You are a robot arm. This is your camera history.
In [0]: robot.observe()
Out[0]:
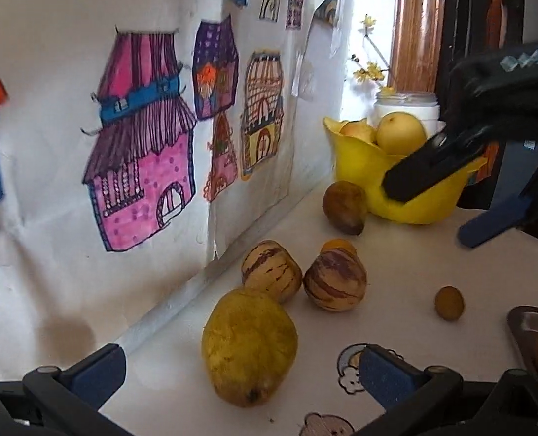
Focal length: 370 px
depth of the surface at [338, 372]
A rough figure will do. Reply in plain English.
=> Its depth is about 0.22 m.
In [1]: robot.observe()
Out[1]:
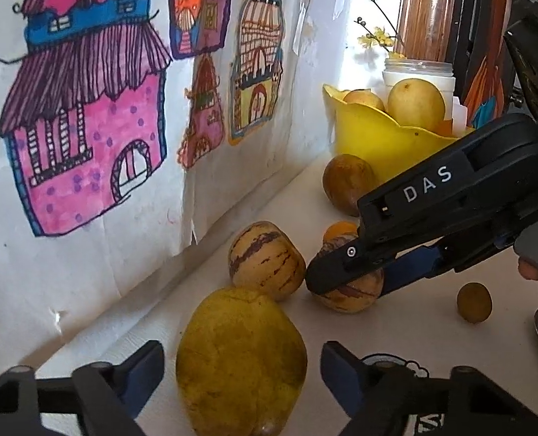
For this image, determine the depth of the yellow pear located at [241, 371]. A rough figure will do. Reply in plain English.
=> Its depth is about 0.11 m.
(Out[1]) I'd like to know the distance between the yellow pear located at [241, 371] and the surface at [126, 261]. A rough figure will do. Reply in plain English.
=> Estimated: 0.07 m.
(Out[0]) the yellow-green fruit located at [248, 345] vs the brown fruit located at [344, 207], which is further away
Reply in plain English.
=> Farther: the brown fruit
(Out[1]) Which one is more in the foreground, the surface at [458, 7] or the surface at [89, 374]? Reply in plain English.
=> The surface at [89, 374] is nearer.
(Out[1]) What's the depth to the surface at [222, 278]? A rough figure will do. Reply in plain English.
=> Its depth is about 0.22 m.
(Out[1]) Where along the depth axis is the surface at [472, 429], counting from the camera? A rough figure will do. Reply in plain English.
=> It's 0.06 m away.
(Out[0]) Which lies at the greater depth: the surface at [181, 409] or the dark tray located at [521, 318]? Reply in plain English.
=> The dark tray located at [521, 318] sits farther back.
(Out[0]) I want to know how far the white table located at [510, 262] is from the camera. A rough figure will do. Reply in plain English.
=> It's roughly 0.39 m from the lens.
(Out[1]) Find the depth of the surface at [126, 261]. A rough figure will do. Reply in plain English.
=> Roughly 0.15 m.
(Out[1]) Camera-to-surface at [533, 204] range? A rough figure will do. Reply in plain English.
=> Looks like 0.13 m.
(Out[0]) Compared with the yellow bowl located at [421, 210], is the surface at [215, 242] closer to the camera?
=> yes
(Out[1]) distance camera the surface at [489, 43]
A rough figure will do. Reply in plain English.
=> 0.76 m from the camera.
